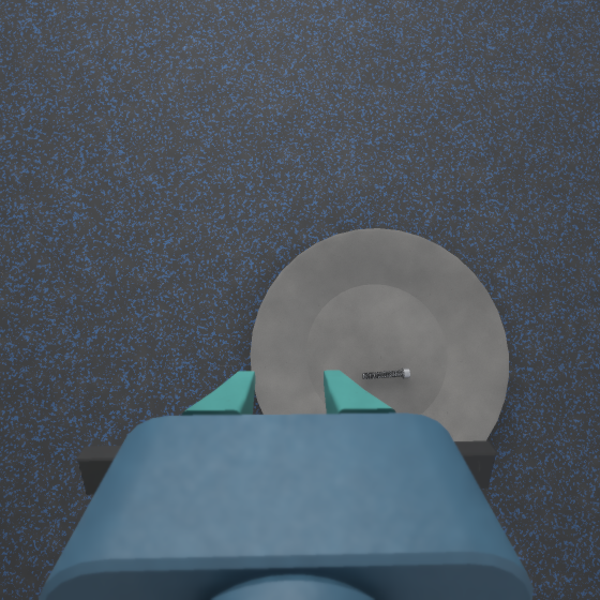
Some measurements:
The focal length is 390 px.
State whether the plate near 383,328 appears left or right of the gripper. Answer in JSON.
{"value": "right"}
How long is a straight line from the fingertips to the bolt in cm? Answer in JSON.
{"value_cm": 19.1}
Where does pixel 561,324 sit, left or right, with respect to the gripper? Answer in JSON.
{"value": "right"}
